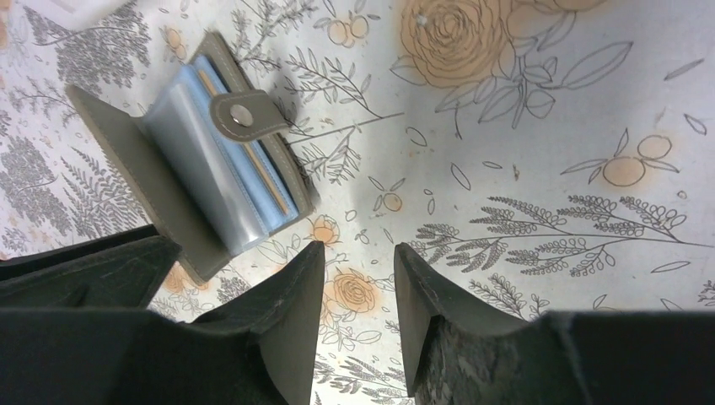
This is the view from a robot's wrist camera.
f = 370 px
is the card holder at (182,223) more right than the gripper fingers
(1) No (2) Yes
(1)
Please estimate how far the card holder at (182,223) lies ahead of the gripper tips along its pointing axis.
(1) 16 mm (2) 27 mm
(2)
